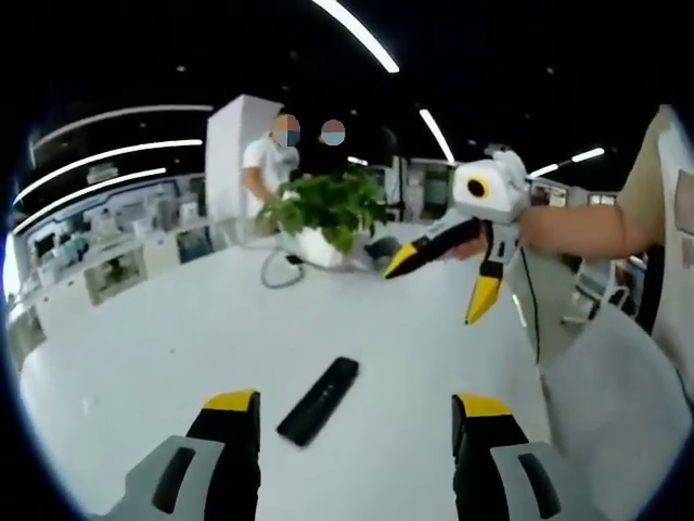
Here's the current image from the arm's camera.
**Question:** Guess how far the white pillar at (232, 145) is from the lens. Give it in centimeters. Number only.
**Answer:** 185.3

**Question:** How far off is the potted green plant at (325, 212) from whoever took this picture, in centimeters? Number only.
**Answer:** 59.5

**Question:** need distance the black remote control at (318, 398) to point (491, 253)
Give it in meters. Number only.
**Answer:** 0.258

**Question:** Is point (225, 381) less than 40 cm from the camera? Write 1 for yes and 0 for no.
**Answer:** 1

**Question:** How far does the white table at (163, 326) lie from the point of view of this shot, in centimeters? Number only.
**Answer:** 37.7

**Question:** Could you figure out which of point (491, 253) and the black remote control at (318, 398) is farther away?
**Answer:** black remote control at (318, 398)

